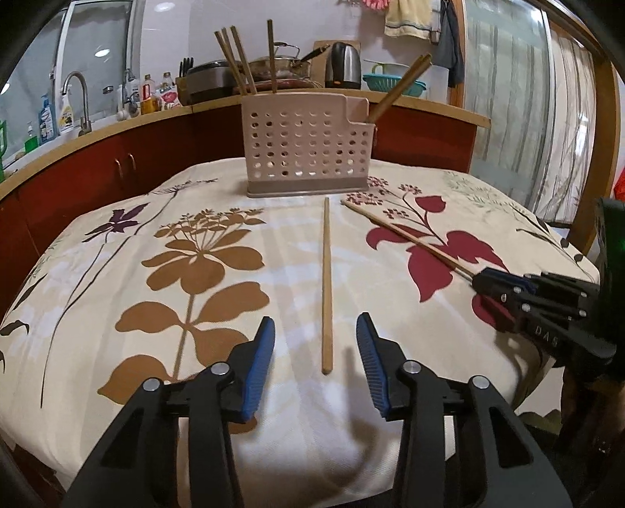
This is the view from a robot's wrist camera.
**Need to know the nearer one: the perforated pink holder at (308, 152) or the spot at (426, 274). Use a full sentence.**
Between the perforated pink holder at (308, 152) and the spot at (426, 274), the one closer to the camera is the spot at (426, 274).

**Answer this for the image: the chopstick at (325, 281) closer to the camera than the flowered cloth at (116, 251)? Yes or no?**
Yes

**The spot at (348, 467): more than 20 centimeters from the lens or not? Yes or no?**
No

